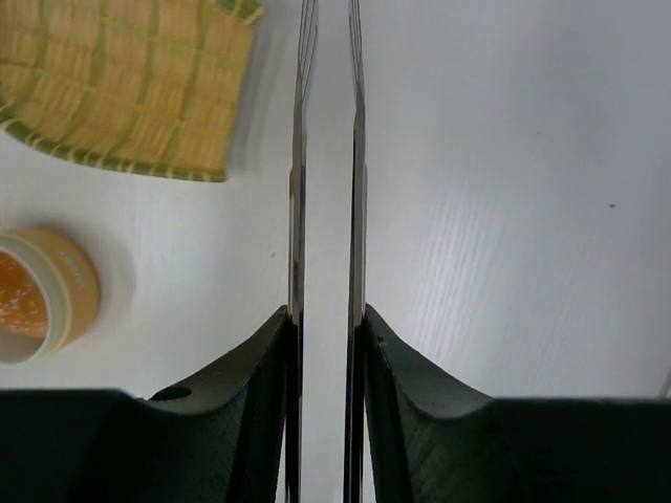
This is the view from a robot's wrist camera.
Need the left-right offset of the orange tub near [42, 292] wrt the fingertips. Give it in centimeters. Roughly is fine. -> left 23 centimeters
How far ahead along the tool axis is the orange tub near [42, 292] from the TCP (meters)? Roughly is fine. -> 0.10 meters
